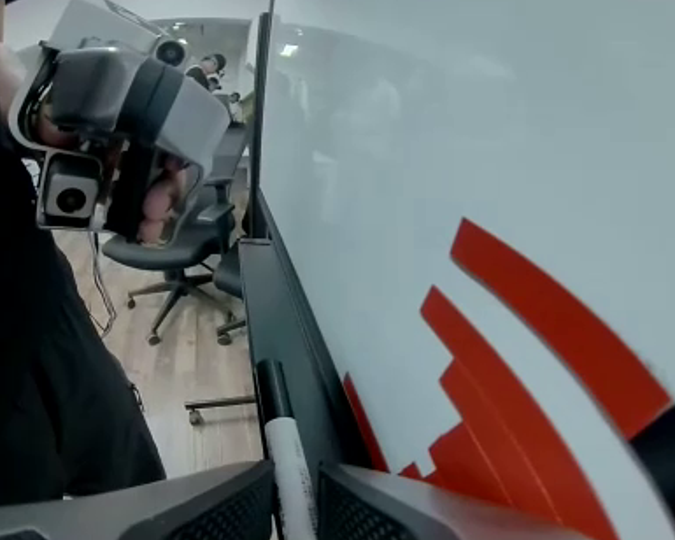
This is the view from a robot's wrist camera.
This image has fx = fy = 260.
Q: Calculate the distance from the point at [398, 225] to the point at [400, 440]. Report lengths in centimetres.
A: around 8.6 cm
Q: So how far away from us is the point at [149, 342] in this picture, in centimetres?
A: around 106.2 cm
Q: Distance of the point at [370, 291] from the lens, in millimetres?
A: around 124 mm
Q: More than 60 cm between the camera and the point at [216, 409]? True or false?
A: true
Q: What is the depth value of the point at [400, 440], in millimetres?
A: around 91 mm
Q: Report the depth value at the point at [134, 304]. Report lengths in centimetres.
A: around 123.9 cm
